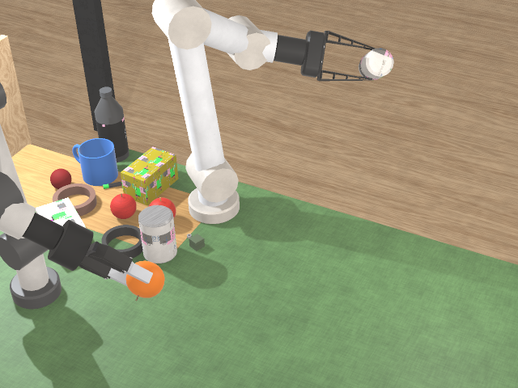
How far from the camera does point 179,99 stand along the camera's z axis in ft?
13.325

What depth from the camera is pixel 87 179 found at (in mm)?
2132

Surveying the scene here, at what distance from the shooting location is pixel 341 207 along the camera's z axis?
3392mm

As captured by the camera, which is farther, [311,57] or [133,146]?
[133,146]

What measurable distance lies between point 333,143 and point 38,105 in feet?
4.544

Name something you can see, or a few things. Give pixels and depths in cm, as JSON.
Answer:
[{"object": "can", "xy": [158, 234], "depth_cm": 184.8}]

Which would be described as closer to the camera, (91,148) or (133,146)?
(91,148)

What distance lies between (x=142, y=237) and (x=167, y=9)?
49.0 cm

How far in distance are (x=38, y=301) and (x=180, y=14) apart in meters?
0.647

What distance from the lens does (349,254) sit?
6.272 ft

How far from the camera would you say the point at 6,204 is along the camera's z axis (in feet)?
4.675

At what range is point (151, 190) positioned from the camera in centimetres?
206.2

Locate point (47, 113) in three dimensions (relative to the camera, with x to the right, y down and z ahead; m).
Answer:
(-0.964, -0.367, 3.997)

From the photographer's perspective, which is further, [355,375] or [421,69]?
[421,69]

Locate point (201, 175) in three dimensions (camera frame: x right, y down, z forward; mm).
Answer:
(-126, -42, 1939)

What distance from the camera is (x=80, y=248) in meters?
1.462

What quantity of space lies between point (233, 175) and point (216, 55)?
253.1cm

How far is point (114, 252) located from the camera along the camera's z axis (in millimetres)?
1460
